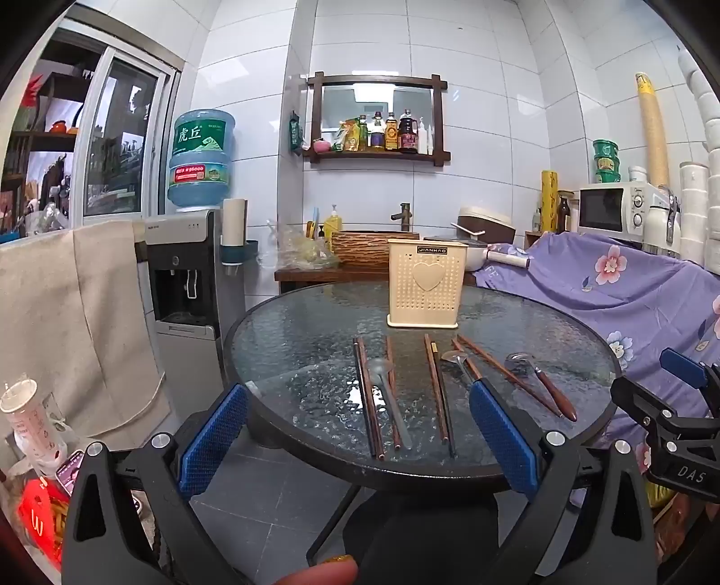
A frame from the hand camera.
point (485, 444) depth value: 8 inches
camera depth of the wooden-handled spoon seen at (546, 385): 11 inches
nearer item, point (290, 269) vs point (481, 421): point (481, 421)
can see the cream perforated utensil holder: yes
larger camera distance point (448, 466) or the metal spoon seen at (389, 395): the metal spoon seen at (389, 395)
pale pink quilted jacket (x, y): not in this picture
